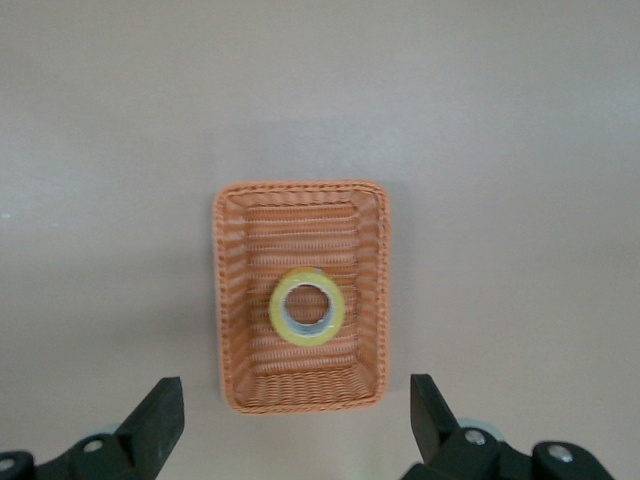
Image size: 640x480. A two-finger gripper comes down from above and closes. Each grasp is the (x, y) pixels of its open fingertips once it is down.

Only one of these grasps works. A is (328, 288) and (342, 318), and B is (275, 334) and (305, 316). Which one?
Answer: B

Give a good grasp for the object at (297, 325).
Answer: [[321, 302], [348, 300]]

